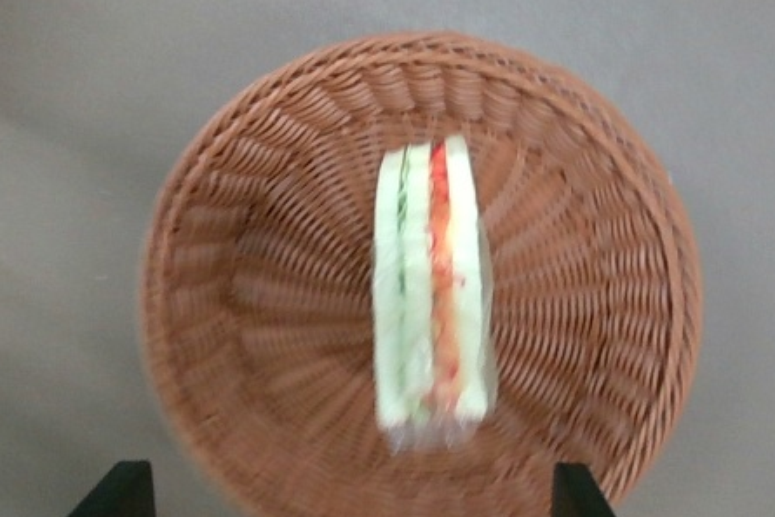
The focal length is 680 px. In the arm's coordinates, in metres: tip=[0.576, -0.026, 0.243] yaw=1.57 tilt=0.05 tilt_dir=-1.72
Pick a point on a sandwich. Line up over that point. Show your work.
Sandwich: pixel (432, 293)
Going straight down, the gripper lands at: (395, 327)
Gap right in the picture ~ 0.016 m
Gap up in the picture ~ 0.013 m
Picture right, in the arm's axes = (cos(yaw), sin(yaw)) = (cos(1.57), sin(1.57)) = (0.001, 1.000)
Picture up, in the arm's axes = (-sin(yaw), cos(yaw)) = (-1.000, 0.001)
Move = gap right * picture right + gap up * picture up = 0.016 * (0.001, 1.000) + 0.013 * (-1.000, 0.001) = (-0.013, 0.016) m
Goal = tip + move = (0.576, -0.026) + (-0.013, 0.016) = (0.563, -0.010) m
Length of the move = sqrt((-0.013)**2 + 0.016**2) = 0.021 m
Lined up already (within 0.02 m)? 0.021 >= 0.02, so no
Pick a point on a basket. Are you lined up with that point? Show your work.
Basket: pixel (229, 350)
Going straight down, the gripper lands at: (395, 327)
Gap right in the picture ~ -0.104 m
Gap up in the picture ~ -0.039 m
Picture right, in the arm's axes = (cos(yaw), sin(yaw)) = (cos(1.57), sin(1.57)) = (0.001, 1.000)
Picture up, in the arm's axes = (-sin(yaw), cos(yaw)) = (-1.000, 0.001)
Move = gap right * picture right + gap up * picture up = -0.104 * (0.001, 1.000) + (-0.039) * (-1.000, 0.001) = (0.039, -0.104) m
Goal = tip + move = (0.576, -0.026) + (0.039, -0.104) = (0.615, -0.130) m
Length of the move = sqrt(0.039**2 + (-0.104)**2) = 0.111 m
Lined up (within 0.02 m)? 0.111 >= 0.02, so no
